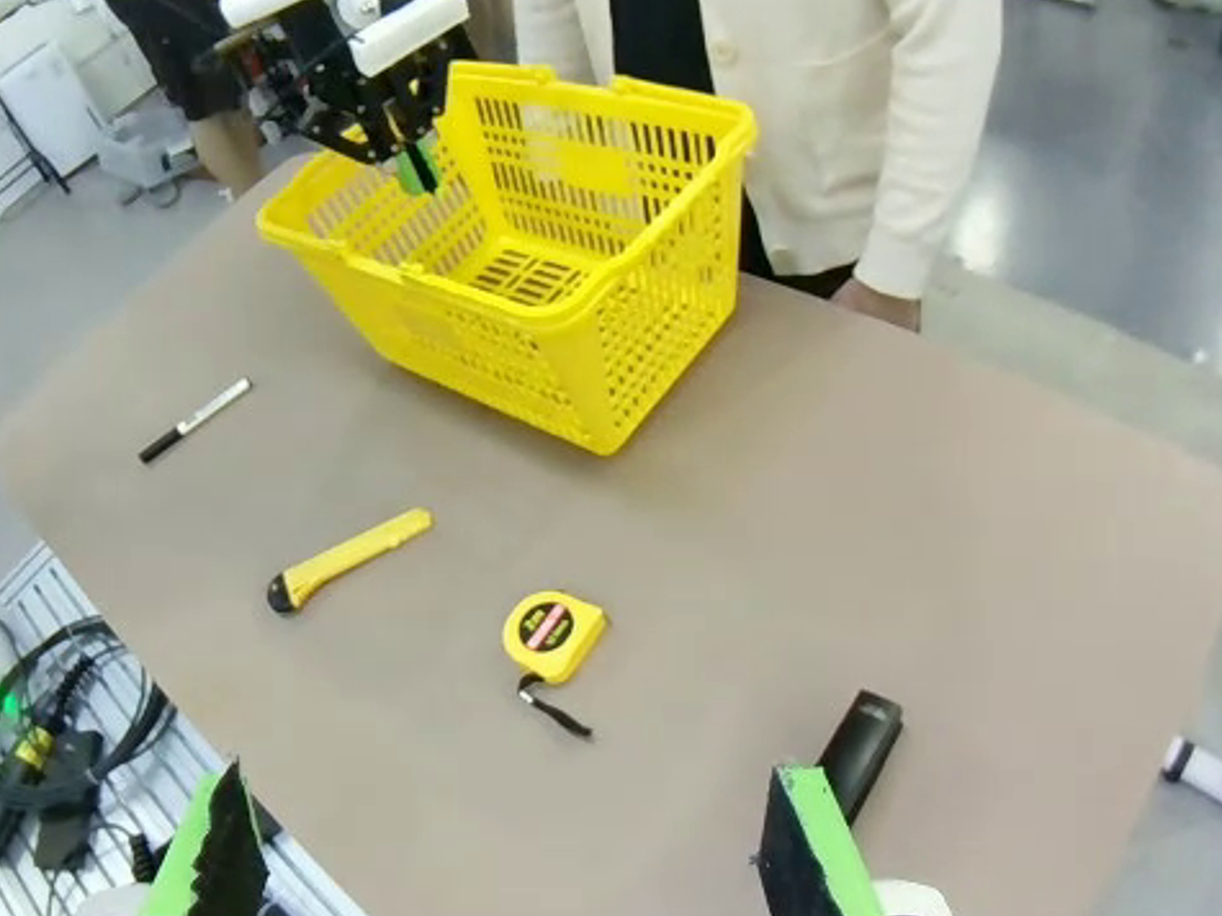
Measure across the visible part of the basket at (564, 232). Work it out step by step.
True span ≈ 27.4 cm
Edges: (442, 382), (576, 86)
Span in the image = √((576 - 442)² + (382 - 86)²) = 325 px
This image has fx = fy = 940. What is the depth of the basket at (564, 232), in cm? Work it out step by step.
Distance = focal length × true span / span in the image = 940 × 27.4 / 325 = 79.2 cm
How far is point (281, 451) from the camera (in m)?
0.846
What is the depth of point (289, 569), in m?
0.732
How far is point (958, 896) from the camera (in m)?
0.454
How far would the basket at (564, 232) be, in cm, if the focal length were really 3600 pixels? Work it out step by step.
Distance = focal length × true span / span in the image = 3600 × 27.4 / 325 = 303.5 cm
